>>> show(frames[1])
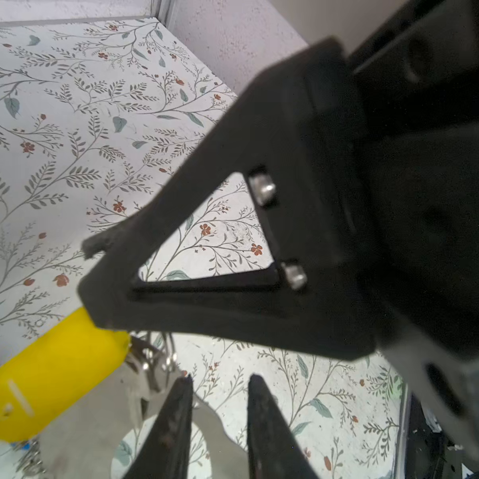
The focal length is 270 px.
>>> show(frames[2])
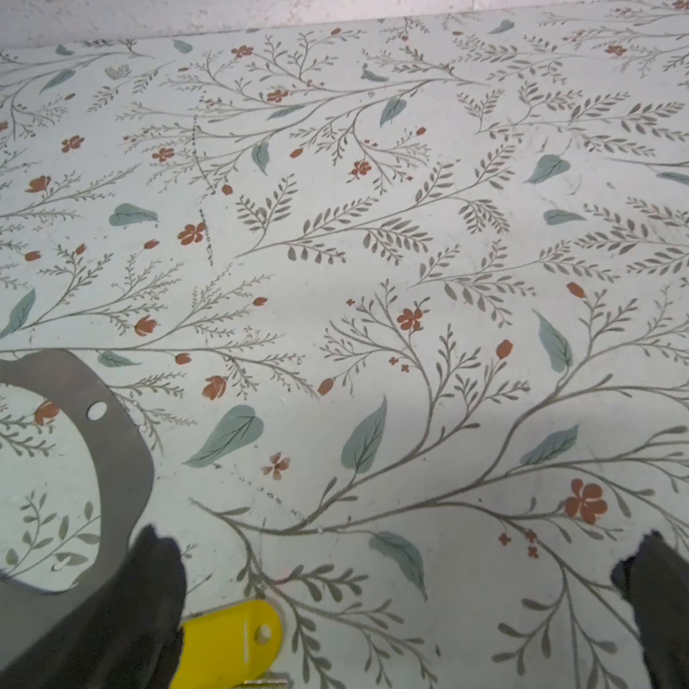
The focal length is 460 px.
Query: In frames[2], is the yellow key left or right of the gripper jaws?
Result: left
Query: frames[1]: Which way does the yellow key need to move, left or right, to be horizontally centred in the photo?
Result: right
